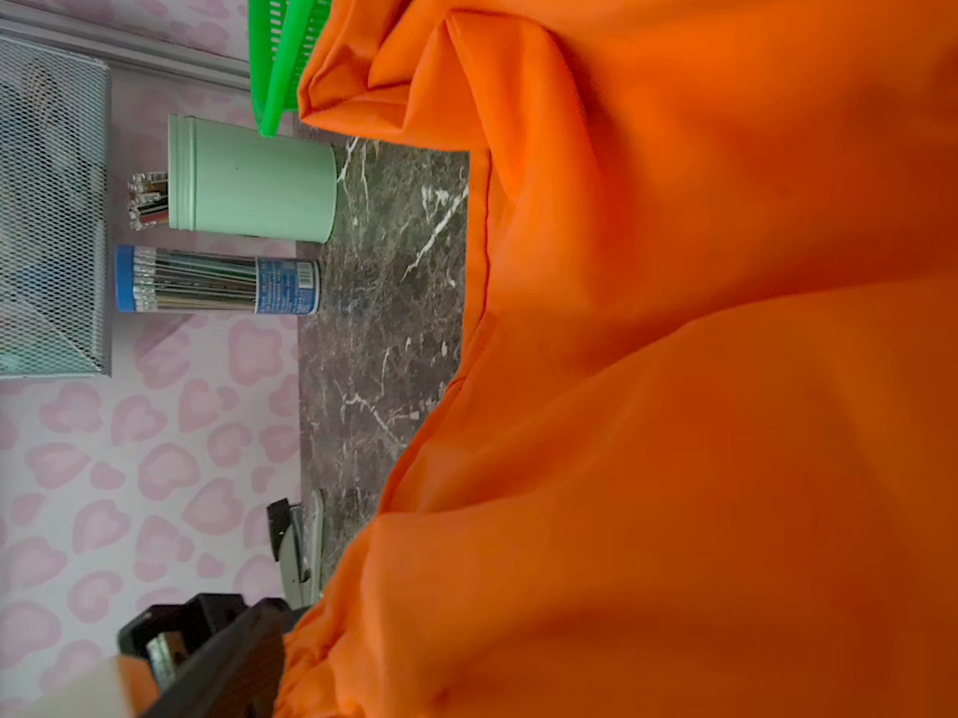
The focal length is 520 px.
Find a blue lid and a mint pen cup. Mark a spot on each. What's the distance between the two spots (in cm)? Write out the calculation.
Blue lid: pixel (122, 251), depth ~ 53.9 cm
Mint pen cup: pixel (250, 183), depth ~ 52.4 cm
Offset across the image ~ 15.4 cm
Depth offset = 53.9 - 52.4 = 1.5 cm
Total distance = sqrt(offset across the image**2 + depth offset**2) = sqrt(15.4**2 + 1.5**2) = 15.5 cm
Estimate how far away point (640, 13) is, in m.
0.122
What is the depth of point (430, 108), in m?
0.200
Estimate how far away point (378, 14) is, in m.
0.202
